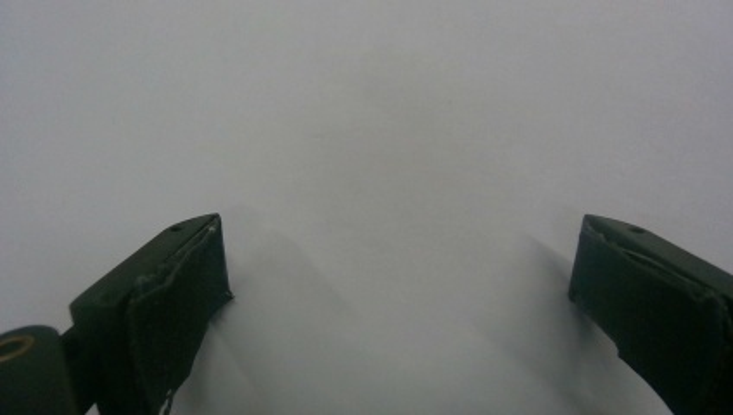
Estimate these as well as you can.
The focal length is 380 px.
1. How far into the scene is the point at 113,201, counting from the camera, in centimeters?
12.6
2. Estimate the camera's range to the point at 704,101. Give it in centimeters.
14.1
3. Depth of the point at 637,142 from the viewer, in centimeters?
13.6
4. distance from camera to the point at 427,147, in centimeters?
13.5
